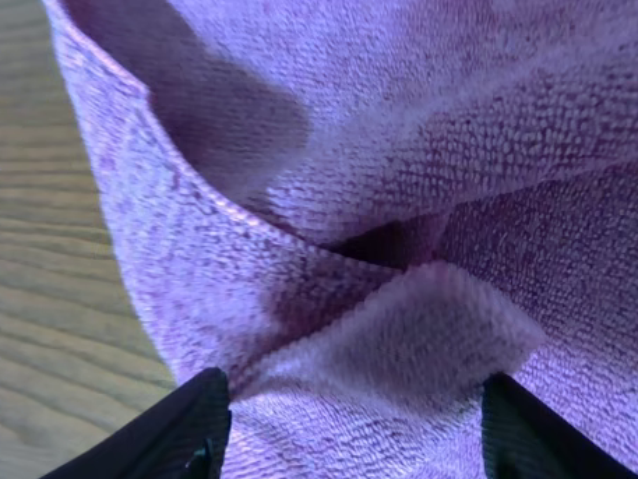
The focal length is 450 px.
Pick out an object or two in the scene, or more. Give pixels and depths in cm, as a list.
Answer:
- cloth [472, 131]: 7.9 cm

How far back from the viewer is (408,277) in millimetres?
97

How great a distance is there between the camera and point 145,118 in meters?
0.124

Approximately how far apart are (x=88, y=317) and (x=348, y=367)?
0.407ft

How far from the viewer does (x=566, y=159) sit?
0.074 metres

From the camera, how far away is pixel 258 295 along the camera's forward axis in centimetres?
10.9

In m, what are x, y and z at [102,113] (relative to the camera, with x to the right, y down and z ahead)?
(-0.062, -0.036, 0.135)

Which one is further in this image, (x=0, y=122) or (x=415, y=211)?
(x=0, y=122)

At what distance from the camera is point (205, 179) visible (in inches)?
4.62

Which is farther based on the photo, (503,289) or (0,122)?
(0,122)

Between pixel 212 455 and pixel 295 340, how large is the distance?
3.2cm

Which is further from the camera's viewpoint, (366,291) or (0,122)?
(0,122)

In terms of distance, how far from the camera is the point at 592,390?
10.3 cm

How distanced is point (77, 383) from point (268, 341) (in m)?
0.118

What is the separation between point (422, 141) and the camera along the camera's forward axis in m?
0.083

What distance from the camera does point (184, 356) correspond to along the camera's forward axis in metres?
0.126

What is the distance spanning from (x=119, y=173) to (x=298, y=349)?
0.071 meters

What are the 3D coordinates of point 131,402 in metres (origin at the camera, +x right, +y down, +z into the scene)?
(-0.071, 0.062, 0.178)
